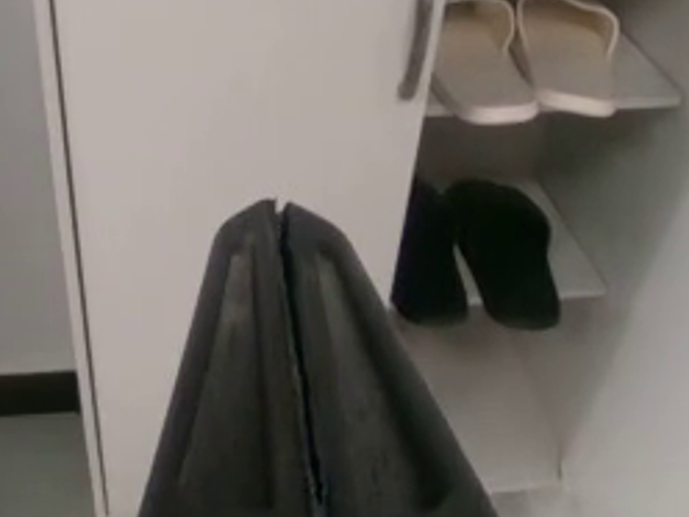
Could you check which is nearer to the camera, the cabinet located at [251, 179] or the spot at [607, 134]? the cabinet located at [251, 179]
Distance of the spot at [565, 351] from the lens? 40.2 inches
What's the range from the camera to the spot at [495, 120]? 29.1 inches
